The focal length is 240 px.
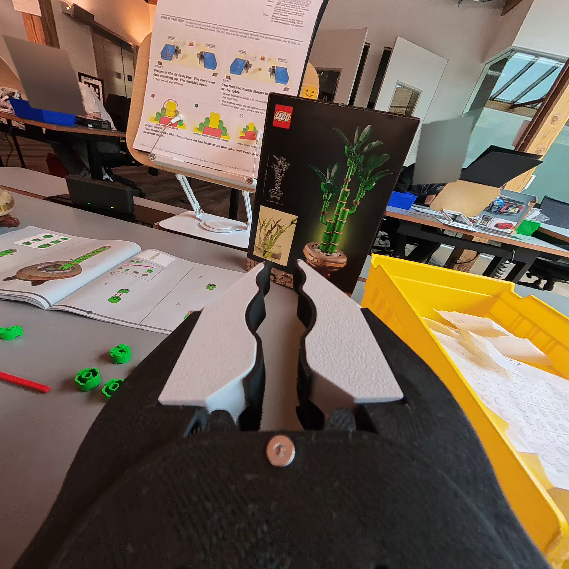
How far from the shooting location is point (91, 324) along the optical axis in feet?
0.85

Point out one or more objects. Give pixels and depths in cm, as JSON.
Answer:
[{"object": "grey table", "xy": [46, 431], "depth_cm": 17.0}, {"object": "open instruction booklet", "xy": [92, 277], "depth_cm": 32.3}, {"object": "red rod", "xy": [24, 381], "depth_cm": 19.2}, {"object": "white stand", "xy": [204, 222], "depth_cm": 58.3}]

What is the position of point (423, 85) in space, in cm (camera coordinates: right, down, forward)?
(201.5, -287.5, 344.9)

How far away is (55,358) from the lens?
8.61 inches

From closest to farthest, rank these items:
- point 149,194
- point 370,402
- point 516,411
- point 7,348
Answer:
point 370,402
point 516,411
point 7,348
point 149,194

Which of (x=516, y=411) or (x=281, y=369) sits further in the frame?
(x=281, y=369)

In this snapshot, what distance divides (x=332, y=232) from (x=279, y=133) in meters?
0.15

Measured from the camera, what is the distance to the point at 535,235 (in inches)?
71.32

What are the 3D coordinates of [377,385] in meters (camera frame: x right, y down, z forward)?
(0.026, 0.028, 0.067)

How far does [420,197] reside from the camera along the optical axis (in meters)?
1.97

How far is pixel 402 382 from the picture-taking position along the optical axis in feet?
0.22

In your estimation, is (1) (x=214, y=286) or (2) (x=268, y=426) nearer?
(2) (x=268, y=426)

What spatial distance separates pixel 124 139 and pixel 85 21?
4347mm

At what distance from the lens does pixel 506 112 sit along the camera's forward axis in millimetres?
3148

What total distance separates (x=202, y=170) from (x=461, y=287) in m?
0.47

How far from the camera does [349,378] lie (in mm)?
69

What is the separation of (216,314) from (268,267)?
46 millimetres

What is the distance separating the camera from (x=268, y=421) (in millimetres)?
209
